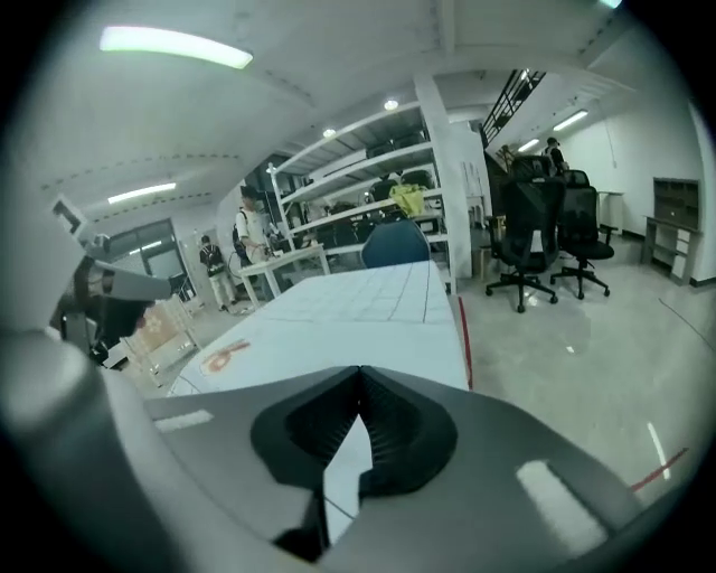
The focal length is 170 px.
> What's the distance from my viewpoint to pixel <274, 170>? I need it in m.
1.802 meters.
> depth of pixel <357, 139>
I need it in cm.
155.2 centimeters.
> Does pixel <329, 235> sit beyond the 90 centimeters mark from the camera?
Yes.
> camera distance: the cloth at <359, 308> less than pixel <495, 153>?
Yes.
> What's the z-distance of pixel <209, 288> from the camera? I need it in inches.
119.5 inches.
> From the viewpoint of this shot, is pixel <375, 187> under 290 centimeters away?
Yes.
